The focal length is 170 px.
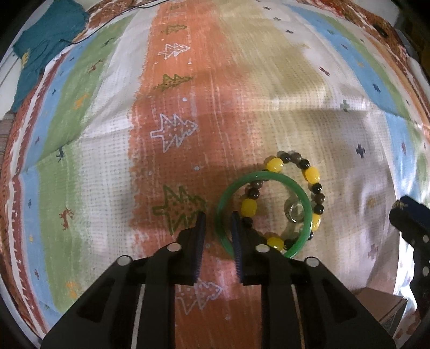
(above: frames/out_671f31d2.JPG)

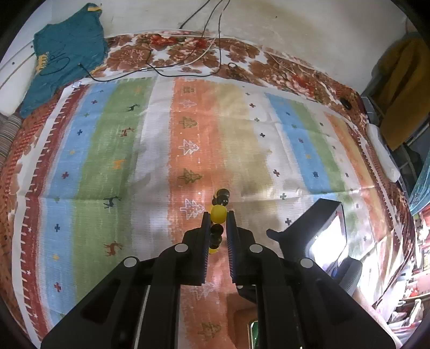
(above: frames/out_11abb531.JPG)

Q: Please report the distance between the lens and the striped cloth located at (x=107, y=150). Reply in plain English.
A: I'd estimate 282 mm.
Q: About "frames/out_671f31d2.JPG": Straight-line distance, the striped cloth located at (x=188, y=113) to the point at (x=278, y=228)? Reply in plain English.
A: About 125 mm, straight-line.
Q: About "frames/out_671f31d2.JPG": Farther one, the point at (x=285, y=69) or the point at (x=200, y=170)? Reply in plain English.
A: Probably the point at (x=285, y=69).
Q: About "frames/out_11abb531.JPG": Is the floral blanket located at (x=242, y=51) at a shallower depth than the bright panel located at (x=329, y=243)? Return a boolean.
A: false
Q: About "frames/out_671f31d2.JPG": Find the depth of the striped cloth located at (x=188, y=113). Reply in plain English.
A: It's about 140 mm away.
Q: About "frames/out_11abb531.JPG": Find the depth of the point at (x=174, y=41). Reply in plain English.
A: Around 529 mm.
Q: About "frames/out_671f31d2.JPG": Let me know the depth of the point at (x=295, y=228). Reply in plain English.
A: 119 mm, roughly.
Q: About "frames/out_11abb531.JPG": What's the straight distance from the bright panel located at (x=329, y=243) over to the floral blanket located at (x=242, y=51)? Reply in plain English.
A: Approximately 801 mm.
